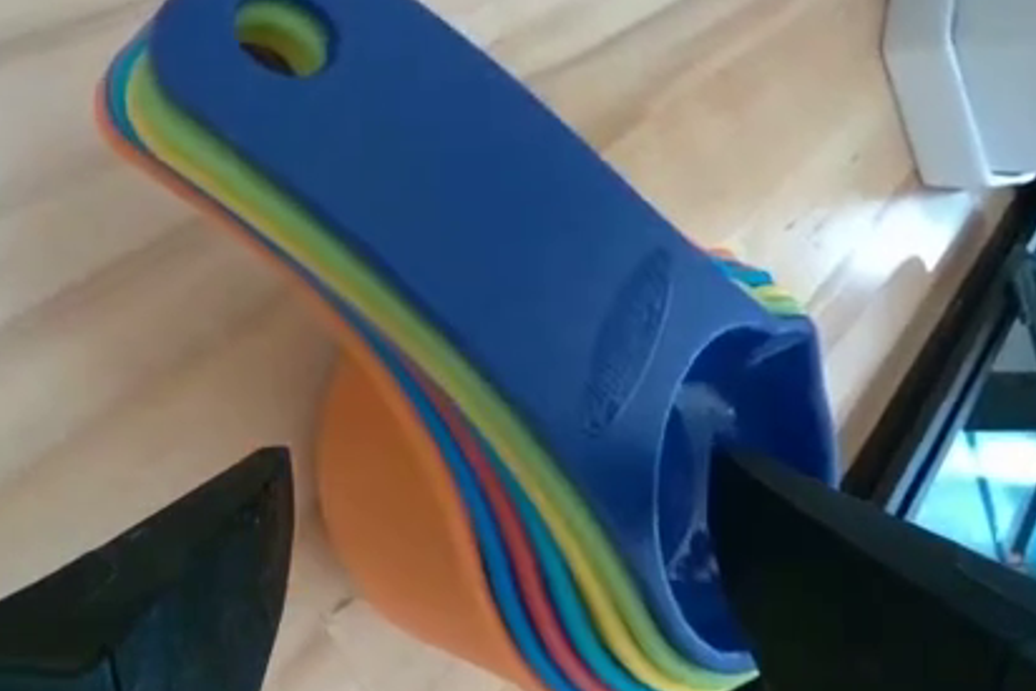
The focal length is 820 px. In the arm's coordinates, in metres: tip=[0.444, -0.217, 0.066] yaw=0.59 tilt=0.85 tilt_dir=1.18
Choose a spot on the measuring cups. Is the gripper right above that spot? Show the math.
Measuring cups: pixel (491, 383)
Going straight down, the gripper lands at: (507, 471)
Offset right in the picture ≈ -0.014 m
Offset up in the picture ≈ 0.012 m
Picture right, in the arm's axes = (cos(yaw), sin(yaw)) = (cos(0.59), sin(0.59)) = (0.831, 0.556)
Picture up, in the arm's axes = (-sin(yaw), cos(yaw)) = (-0.556, 0.831)
Move = offset right × picture right + offset up × picture up = -0.014 × (0.831, 0.556) + 0.012 × (-0.556, 0.831) = (-0.018, 0.002) m
Goal = tip + move = (0.444, -0.217) + (-0.018, 0.002) = (0.426, -0.215) m
Distance to move = √((-0.018)² + 0.002²) = 0.018 m
Lined up (within 0.02 m)? 0.018 < 0.02, so yes
